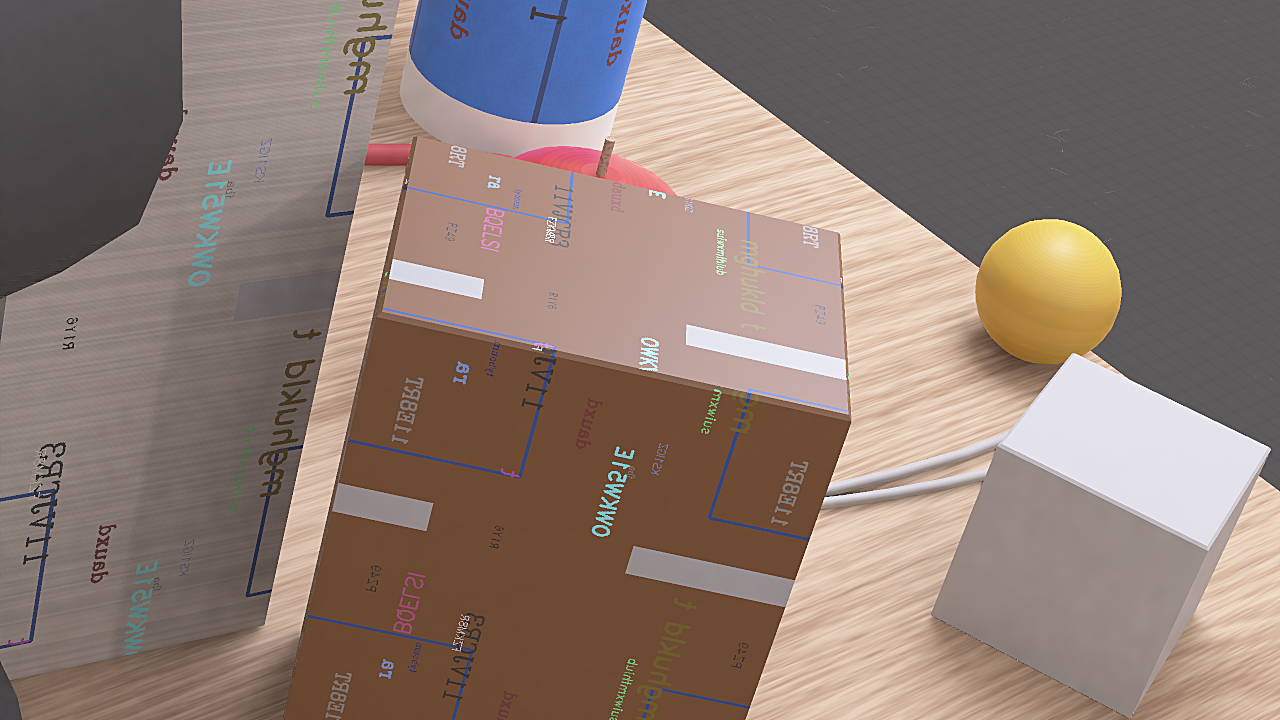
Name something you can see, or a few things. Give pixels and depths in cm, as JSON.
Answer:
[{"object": "box", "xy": [574, 453], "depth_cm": 48.8}, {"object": "cube", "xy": [1098, 532], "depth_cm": 62.5}]

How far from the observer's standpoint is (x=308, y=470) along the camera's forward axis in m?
0.645

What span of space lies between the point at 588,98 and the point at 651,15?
5.502 ft

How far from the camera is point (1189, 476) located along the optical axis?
0.636 meters

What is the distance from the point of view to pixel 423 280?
0.484 m

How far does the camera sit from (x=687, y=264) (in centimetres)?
51.1

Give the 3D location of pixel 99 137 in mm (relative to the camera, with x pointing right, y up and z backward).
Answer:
(-83, 34, -414)

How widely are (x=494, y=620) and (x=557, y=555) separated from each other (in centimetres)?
2.0

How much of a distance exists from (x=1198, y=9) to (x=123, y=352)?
2.357m

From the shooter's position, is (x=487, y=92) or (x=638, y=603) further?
(x=487, y=92)

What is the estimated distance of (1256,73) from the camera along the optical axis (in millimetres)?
2659

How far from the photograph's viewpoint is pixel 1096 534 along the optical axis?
625 mm

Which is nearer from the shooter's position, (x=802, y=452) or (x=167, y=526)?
(x=802, y=452)

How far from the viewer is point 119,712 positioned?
0.562 m

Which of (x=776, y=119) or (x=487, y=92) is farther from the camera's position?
(x=776, y=119)

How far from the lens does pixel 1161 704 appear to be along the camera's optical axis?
2.135 ft

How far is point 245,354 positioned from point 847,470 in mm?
209

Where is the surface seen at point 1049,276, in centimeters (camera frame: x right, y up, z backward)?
(11.3, 2.3, -73.9)
